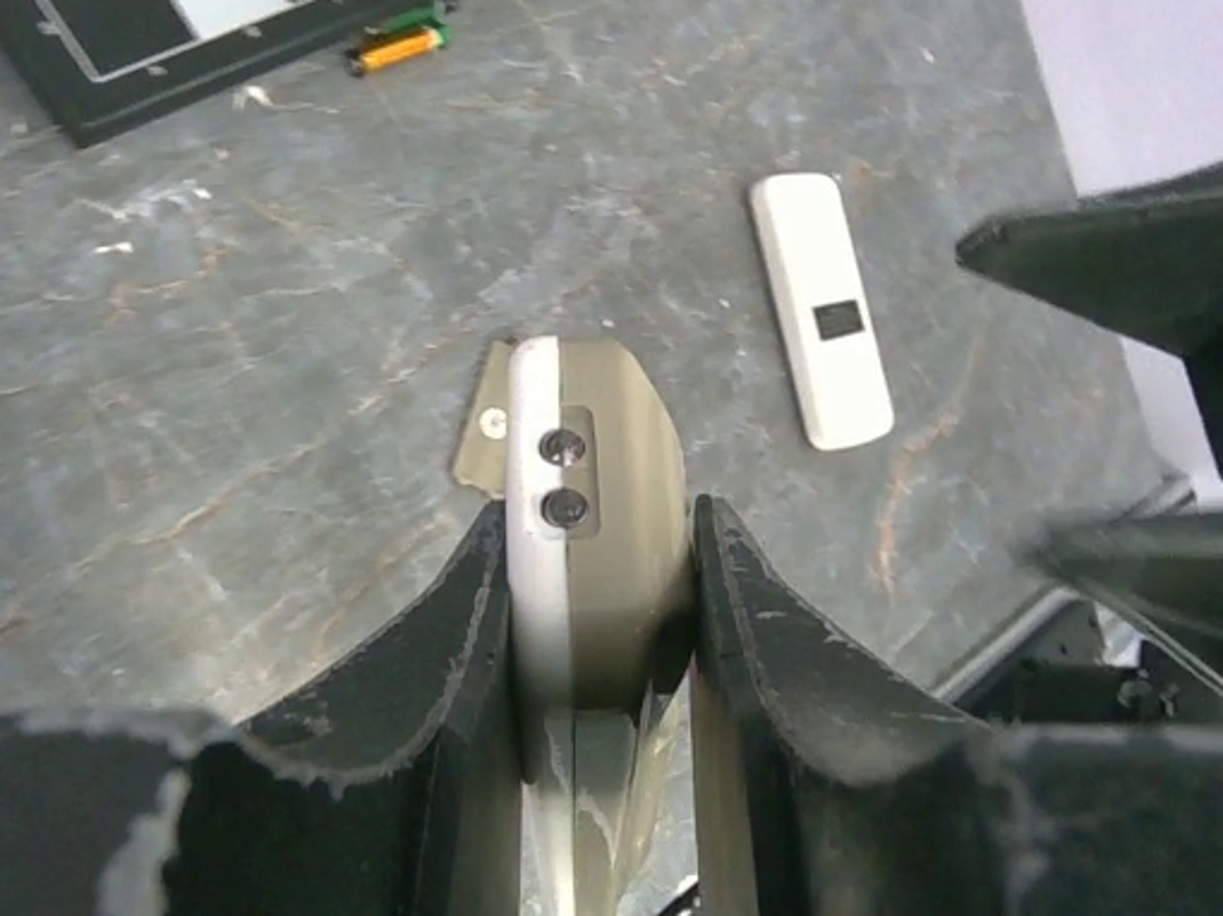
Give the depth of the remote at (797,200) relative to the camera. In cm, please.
I'd estimate 50.0 centimetres.
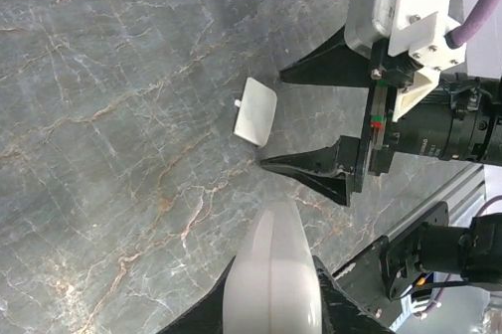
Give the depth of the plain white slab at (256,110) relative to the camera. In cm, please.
I'd estimate 34.9 centimetres.
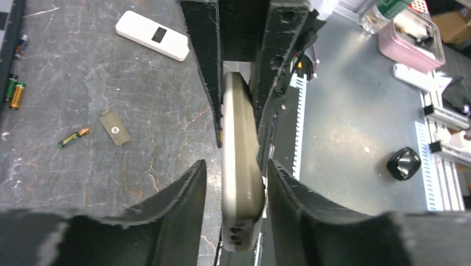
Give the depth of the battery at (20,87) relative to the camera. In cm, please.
I'd estimate 34.9 centimetres.
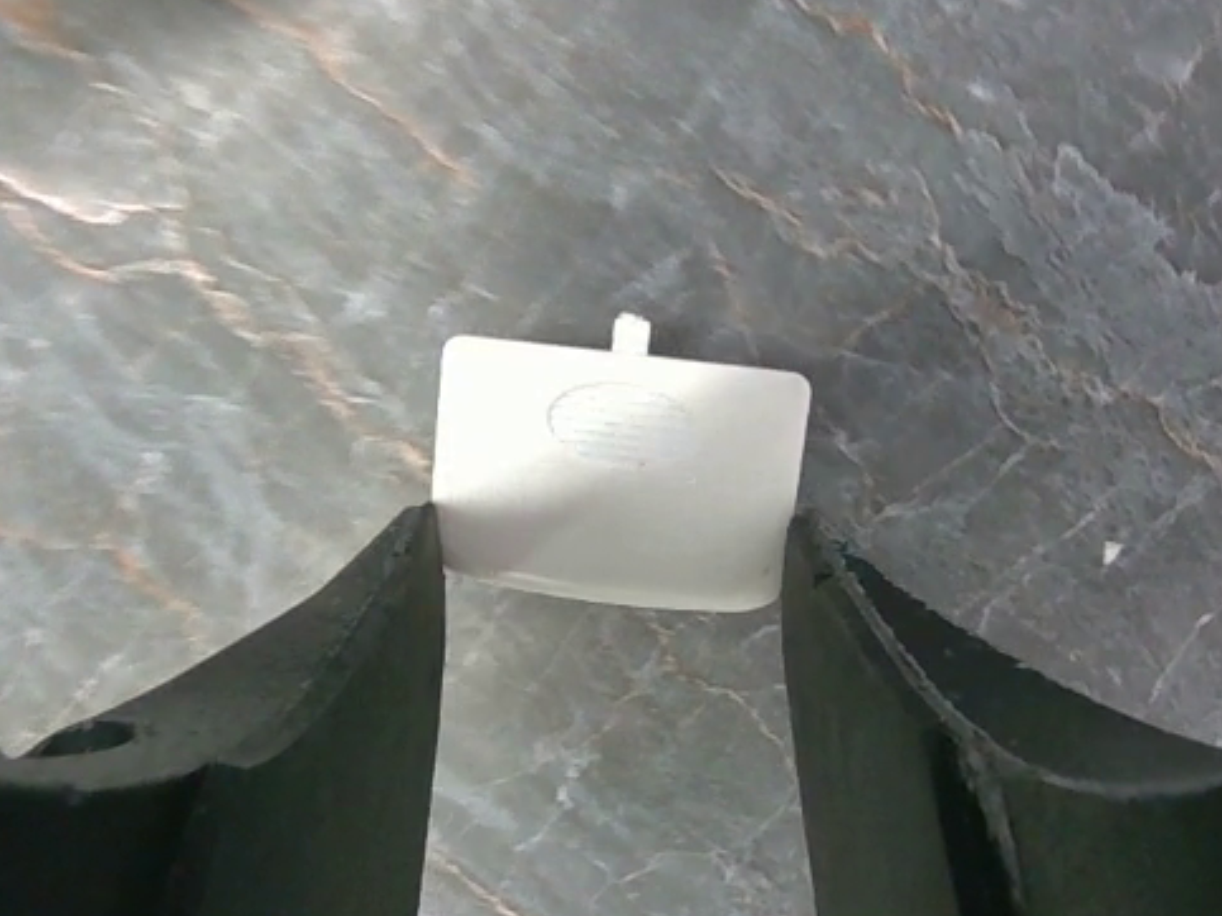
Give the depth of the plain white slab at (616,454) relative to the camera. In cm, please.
I'd estimate 14.5 centimetres.
